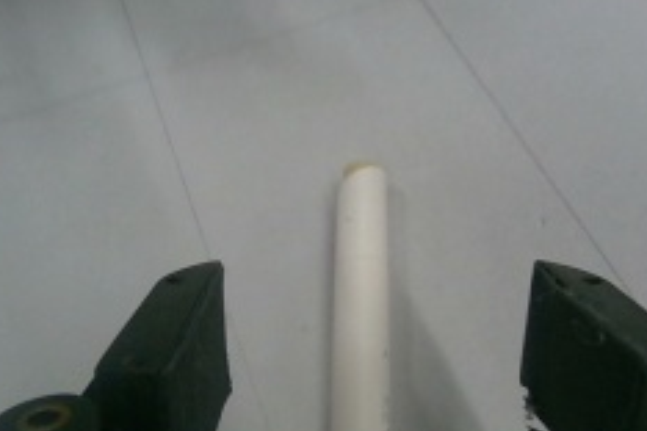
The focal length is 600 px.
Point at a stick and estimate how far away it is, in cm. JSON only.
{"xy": [360, 388], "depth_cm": 12.6}
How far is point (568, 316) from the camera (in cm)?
8.4
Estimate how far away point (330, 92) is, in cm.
17.7
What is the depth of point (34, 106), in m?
0.180
